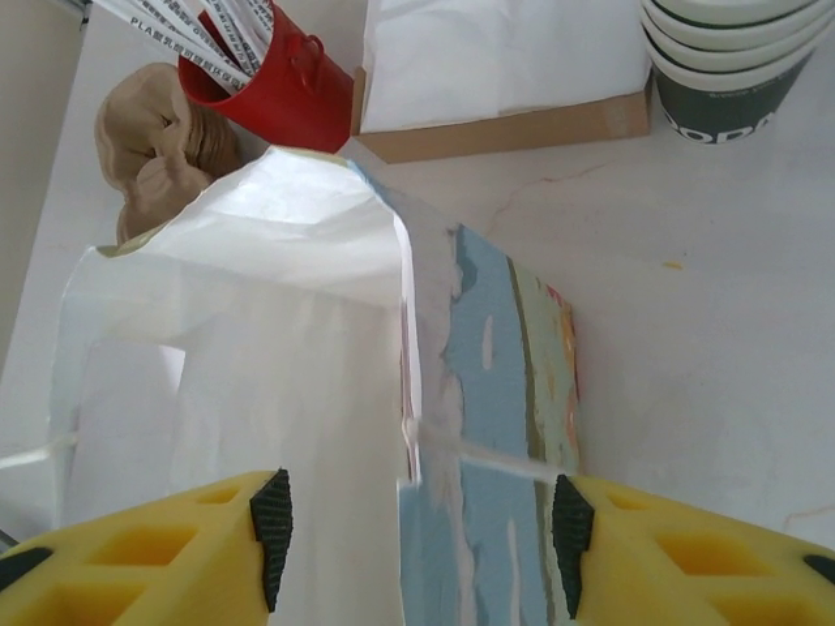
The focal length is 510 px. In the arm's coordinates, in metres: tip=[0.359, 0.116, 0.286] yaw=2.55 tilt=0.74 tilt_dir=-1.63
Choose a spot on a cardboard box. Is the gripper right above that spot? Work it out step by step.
Cardboard box: at (616, 118)
Where the gripper would land: (593, 423)
Error right in the picture: about 0.026 m
Error up in the picture: about 0.194 m
Picture right, in the arm's axes = (cos(yaw), sin(yaw)) = (cos(2.55), sin(2.55)) = (-0.830, 0.558)
Picture up, in the arm's axes = (-sin(yaw), cos(yaw)) = (-0.558, -0.830)
Move = error right * picture right + error up * picture up = 0.026 * (-0.830, 0.558) + 0.194 * (-0.558, -0.830) = (-0.130, -0.147) m
Target = tip + move = (0.359, 0.116) + (-0.130, -0.147) = (0.229, -0.031) m
Length of the move = sqrt((-0.130)^2 + (-0.147)^2) = 0.196 m
Lined up (within 0.02 m)? 0.196 >= 0.02, so no
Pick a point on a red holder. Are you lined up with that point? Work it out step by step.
Red holder: at (294, 103)
Where the gripper would land: (593, 423)
Error right in the picture: about -0.201 m
Error up in the picture: about 0.241 m
Picture right, in the arm's axes = (cos(yaw), sin(yaw)) = (cos(2.55), sin(2.55)) = (-0.830, 0.558)
Picture up, in the arm's axes = (-sin(yaw), cos(yaw)) = (-0.558, -0.830)
Move = error right * picture right + error up * picture up = -0.201 * (-0.830, 0.558) + 0.241 * (-0.558, -0.830) = (0.032, -0.312) m
Target = tip + move = (0.359, 0.116) + (0.032, -0.312) = (0.391, -0.196) m
Length of the move = sqrt(0.032^2 + (-0.312)^2) = 0.314 m
Lined up (within 0.02 m)? 0.314 >= 0.02, so no
